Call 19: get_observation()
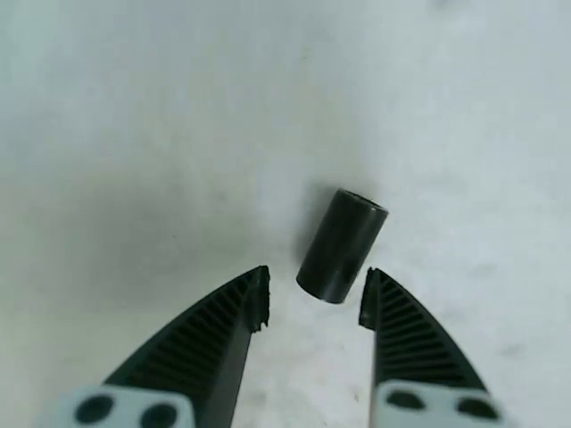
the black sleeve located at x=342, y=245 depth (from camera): 12.7cm
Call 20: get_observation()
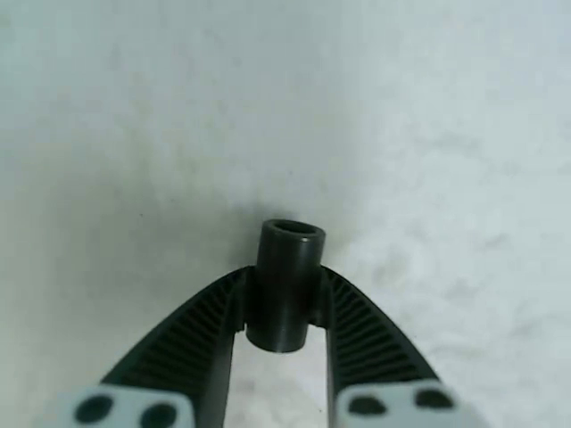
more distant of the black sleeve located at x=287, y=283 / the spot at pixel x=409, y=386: the black sleeve located at x=287, y=283
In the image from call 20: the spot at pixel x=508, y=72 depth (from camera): 11.2cm
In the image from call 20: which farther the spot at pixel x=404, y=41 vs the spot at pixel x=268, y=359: the spot at pixel x=268, y=359
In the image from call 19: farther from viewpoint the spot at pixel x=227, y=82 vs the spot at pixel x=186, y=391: the spot at pixel x=227, y=82
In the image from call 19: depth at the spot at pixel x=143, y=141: 13.5cm
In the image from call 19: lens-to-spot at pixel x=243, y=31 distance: 12.8cm
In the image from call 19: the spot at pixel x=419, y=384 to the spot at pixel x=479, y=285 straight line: 7.8cm
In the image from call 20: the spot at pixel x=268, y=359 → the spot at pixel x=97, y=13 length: 12.0cm
